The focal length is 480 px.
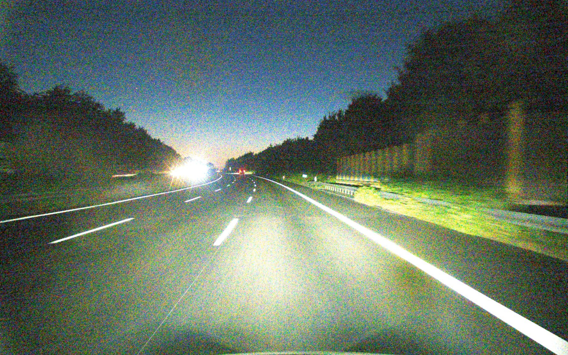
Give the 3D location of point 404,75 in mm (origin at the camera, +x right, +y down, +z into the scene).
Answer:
(7419, -6032, 30465)

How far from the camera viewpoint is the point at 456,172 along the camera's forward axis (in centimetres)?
1907

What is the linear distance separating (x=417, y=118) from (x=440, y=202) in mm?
10232

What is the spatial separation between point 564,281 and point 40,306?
7216 millimetres

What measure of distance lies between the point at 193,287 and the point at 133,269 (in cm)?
173

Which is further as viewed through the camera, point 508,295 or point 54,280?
point 54,280

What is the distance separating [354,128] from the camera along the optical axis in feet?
202

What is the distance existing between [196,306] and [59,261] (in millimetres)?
4180

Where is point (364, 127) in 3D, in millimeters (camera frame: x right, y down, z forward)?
(9619, -5762, 60729)

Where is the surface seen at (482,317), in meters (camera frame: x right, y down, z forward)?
(2.16, 1.52, 5.32)

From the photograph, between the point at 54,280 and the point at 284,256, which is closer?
the point at 54,280

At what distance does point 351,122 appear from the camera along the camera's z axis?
204 ft

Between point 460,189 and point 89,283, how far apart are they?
42.6ft

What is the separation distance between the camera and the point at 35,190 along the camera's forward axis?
2093cm

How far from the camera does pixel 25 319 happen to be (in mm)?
5127

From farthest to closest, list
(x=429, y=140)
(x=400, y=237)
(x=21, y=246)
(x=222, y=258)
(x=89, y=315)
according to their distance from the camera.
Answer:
(x=429, y=140)
(x=400, y=237)
(x=21, y=246)
(x=222, y=258)
(x=89, y=315)

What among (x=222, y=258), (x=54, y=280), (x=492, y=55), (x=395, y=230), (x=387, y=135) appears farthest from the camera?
(x=387, y=135)

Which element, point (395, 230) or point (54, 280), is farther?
point (395, 230)

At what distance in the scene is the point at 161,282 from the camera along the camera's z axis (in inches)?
272

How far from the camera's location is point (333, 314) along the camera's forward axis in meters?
5.43

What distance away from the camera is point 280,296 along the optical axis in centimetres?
616

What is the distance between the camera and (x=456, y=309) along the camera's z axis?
219 inches

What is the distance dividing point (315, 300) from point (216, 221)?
35.4ft
